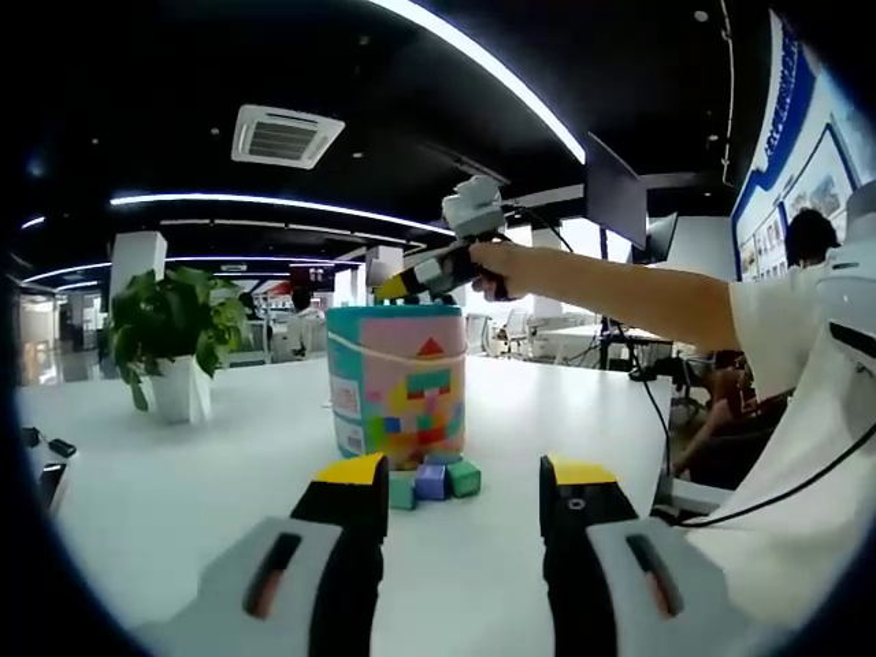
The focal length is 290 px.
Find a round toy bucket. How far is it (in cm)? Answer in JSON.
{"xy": [397, 356], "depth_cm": 31.2}
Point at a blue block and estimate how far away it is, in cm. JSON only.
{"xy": [430, 485], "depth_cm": 26.5}
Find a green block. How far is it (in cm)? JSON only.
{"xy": [463, 472], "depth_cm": 27.4}
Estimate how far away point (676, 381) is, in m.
1.91
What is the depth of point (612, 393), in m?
0.61
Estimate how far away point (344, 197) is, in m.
4.04
